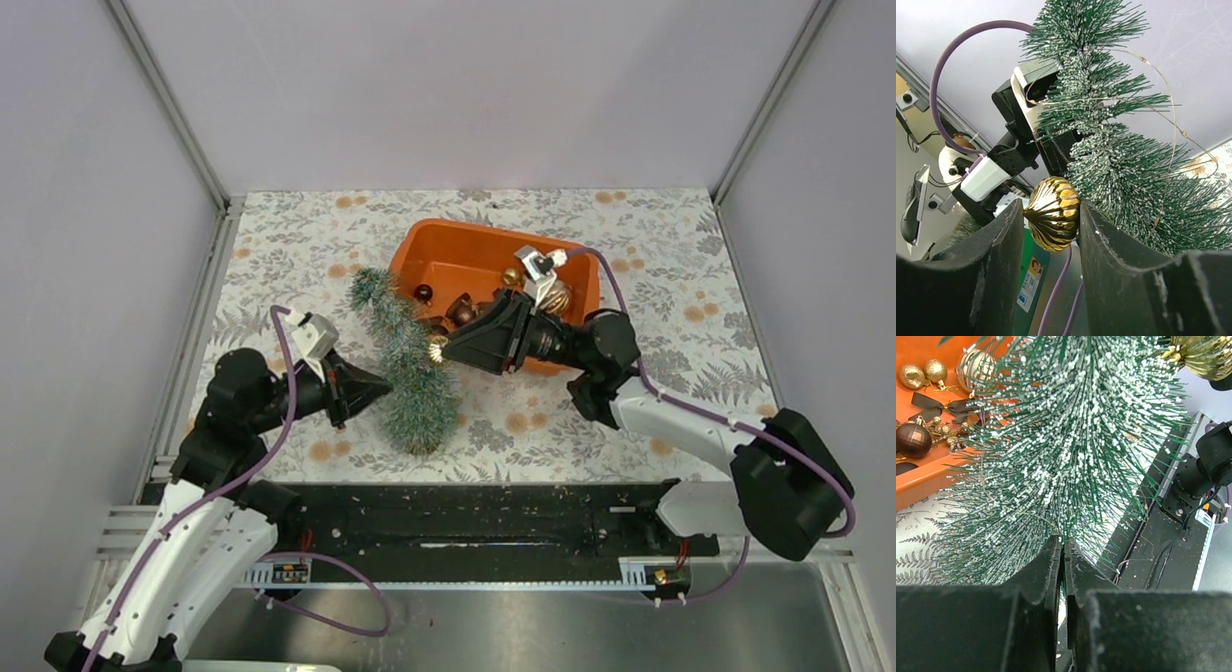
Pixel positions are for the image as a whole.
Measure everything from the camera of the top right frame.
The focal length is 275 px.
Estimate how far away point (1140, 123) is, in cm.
70.2
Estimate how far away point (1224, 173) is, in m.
0.542
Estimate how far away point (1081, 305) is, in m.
0.554
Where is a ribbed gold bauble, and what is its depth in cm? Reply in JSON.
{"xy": [1053, 218], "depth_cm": 13.3}
